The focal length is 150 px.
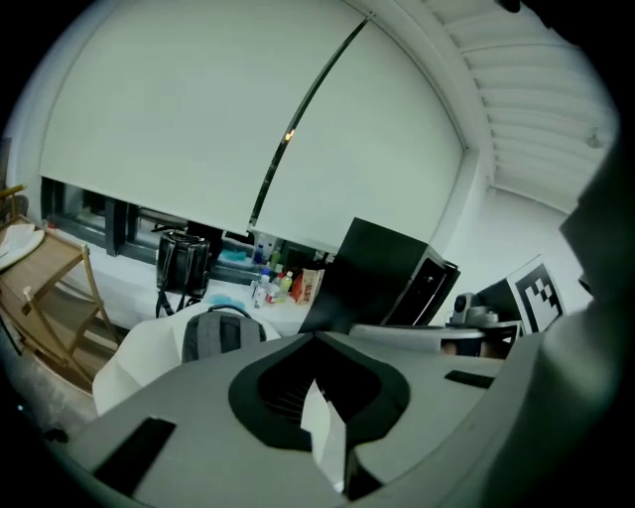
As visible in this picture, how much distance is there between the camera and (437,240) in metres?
1.410

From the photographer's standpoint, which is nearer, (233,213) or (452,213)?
(233,213)

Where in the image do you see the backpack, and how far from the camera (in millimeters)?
(220, 331), 373 millimeters

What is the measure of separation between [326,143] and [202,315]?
90.8 cm

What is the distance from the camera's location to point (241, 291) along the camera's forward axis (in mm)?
835

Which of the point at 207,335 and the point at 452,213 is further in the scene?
the point at 452,213

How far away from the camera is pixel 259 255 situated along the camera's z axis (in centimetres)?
115.5

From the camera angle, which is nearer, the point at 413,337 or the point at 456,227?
the point at 413,337

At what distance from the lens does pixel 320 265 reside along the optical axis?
1306 millimetres

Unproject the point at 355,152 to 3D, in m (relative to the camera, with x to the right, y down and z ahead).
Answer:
(0.213, -0.583, 0.736)

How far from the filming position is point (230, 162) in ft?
1.775

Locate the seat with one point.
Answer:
[128,361]

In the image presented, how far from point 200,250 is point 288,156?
0.595 metres

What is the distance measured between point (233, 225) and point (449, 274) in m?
1.036

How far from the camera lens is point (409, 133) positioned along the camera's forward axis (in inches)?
31.48

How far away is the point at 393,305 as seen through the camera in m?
0.413

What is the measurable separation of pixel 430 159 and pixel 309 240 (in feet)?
4.128

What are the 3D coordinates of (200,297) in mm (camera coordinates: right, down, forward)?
(-581, 208, 620)

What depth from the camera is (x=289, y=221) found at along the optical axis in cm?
76.6
